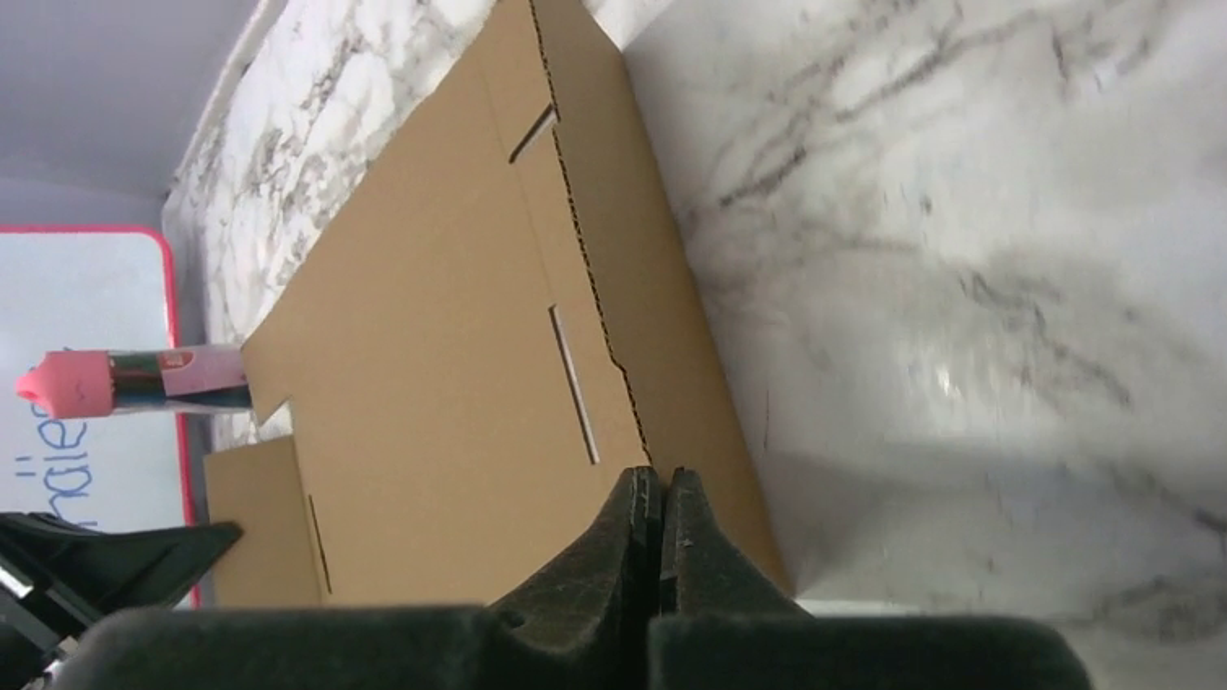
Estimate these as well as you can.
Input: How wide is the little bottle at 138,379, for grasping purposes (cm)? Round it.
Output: The little bottle at 138,379: about 4 cm.
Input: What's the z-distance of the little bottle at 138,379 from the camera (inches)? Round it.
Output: Somewhere near 17 in.
